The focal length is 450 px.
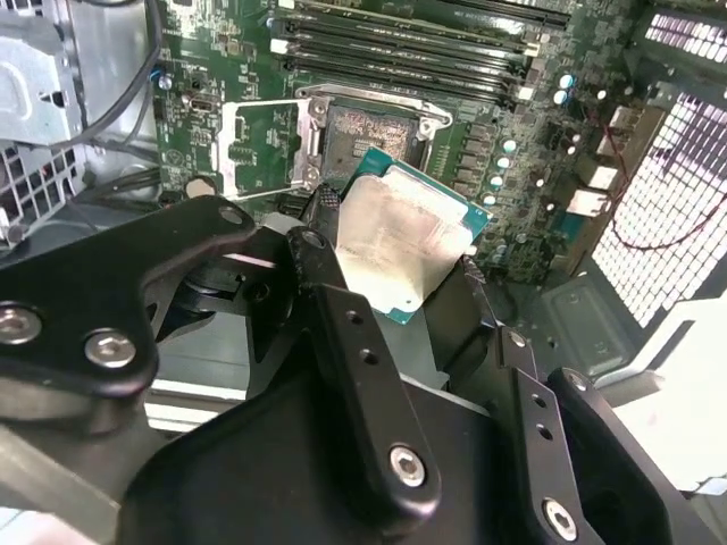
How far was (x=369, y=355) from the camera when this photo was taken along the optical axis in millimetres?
80

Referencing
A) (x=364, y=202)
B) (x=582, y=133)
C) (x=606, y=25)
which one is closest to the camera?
(x=364, y=202)

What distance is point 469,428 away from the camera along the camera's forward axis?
3.34 inches

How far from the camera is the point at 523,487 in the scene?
0.069 m

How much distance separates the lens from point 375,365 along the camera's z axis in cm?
7.8

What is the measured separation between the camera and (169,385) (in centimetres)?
22.9

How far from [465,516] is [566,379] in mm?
55

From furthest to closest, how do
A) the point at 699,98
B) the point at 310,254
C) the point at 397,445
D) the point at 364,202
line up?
the point at 699,98, the point at 364,202, the point at 310,254, the point at 397,445

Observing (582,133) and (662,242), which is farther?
(582,133)

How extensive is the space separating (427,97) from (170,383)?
0.225m

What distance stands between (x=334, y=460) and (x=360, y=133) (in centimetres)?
25.9

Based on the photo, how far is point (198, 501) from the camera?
0.171 ft

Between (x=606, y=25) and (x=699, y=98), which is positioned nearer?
(x=699, y=98)

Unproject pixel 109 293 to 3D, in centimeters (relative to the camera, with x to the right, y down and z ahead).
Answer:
(-3.8, 0.3, 6.8)

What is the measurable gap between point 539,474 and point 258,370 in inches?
2.37

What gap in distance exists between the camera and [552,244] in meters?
0.338

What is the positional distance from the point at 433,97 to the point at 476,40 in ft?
0.132

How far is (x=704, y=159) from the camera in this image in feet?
0.735

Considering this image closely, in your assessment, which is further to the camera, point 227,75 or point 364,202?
point 227,75

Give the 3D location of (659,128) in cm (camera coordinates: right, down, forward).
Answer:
(17.4, -8.3, 26.0)

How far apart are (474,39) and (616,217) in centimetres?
14.3

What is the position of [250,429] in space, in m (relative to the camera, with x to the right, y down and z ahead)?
(-0.016, 0.022, 0.063)

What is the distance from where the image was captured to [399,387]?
0.075 meters
